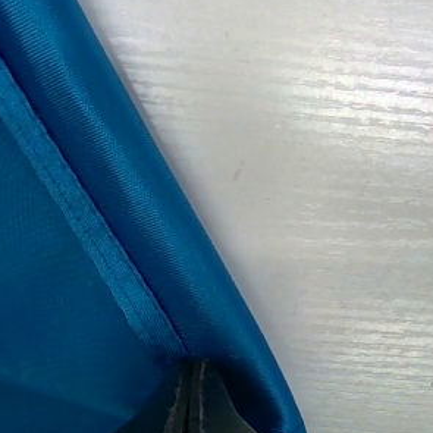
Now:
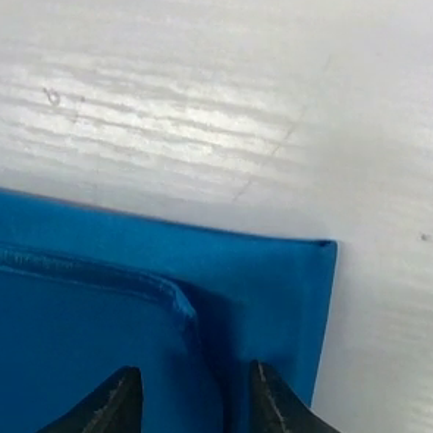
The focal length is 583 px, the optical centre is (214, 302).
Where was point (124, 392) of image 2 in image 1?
on the gripper
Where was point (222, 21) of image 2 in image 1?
out of view
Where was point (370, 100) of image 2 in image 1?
out of view
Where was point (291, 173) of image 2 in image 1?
out of view
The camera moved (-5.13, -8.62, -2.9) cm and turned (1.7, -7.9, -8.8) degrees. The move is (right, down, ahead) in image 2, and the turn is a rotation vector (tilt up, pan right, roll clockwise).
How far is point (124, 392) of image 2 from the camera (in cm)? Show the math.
Same point in image 1: it moves with the camera, so can't triangulate
Estimated depth ≈ 12.2 cm
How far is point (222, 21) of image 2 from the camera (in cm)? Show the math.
Same point in image 1: out of view, so can't triangulate
Estimated depth ≈ 14.9 cm
